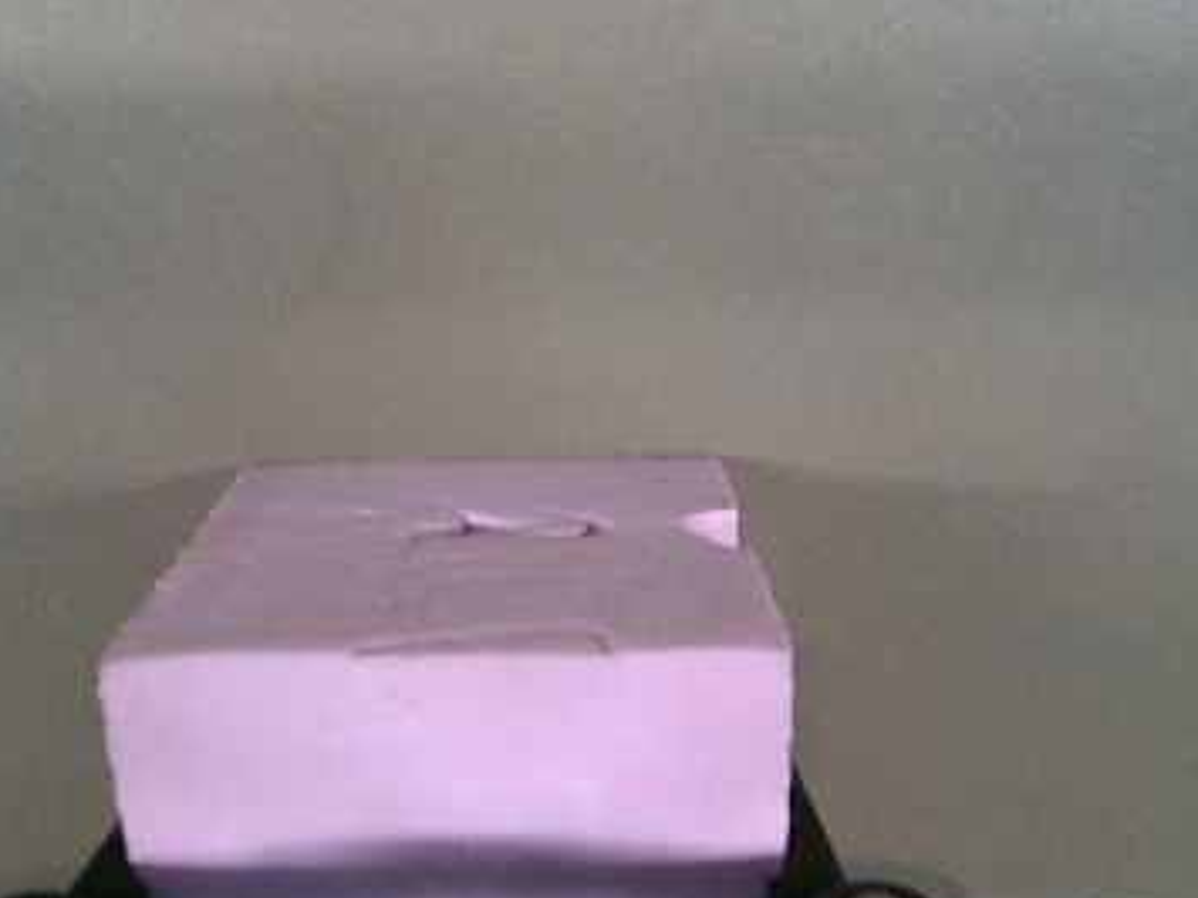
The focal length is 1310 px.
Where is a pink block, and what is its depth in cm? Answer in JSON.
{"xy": [413, 663], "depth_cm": 11.0}
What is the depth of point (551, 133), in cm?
16.6
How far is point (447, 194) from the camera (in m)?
0.168
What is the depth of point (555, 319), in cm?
17.1
